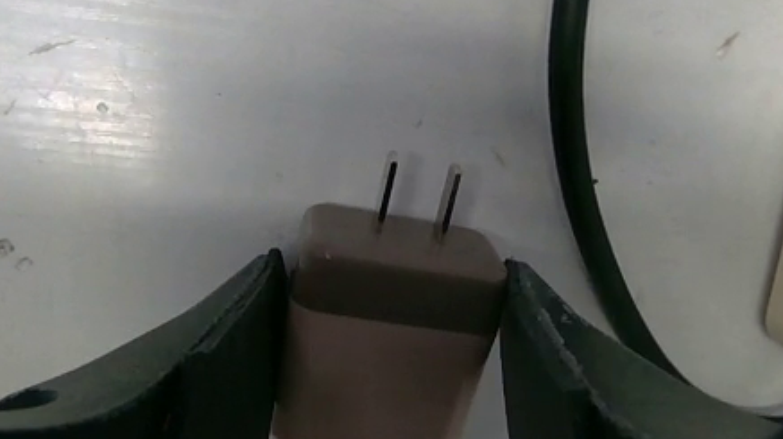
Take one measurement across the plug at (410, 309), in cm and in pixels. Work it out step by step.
Physical size ≈ 3.5 cm
Opposite edges: (289, 294), (499, 320)
Size in pixels = √((499 − 289)² + (320 − 294)²) = 212 px
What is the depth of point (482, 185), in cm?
15.6
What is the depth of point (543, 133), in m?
0.155
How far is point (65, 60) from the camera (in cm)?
13.2
